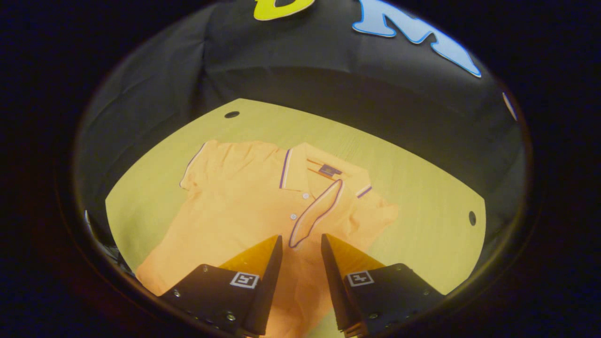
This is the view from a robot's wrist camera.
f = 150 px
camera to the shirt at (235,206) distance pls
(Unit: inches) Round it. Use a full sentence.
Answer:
In this image, the depth of the shirt at (235,206) is roughly 8 in.
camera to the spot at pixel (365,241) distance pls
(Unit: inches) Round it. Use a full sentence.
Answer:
In this image, the depth of the spot at pixel (365,241) is roughly 7 in.
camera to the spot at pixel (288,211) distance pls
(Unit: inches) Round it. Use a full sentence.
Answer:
In this image, the depth of the spot at pixel (288,211) is roughly 8 in.
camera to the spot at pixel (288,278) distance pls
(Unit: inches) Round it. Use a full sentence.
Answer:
In this image, the depth of the spot at pixel (288,278) is roughly 6 in.
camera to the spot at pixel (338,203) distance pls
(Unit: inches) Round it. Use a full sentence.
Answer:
In this image, the depth of the spot at pixel (338,203) is roughly 8 in.
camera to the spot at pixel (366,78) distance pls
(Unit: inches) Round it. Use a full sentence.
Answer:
In this image, the depth of the spot at pixel (366,78) is roughly 11 in.
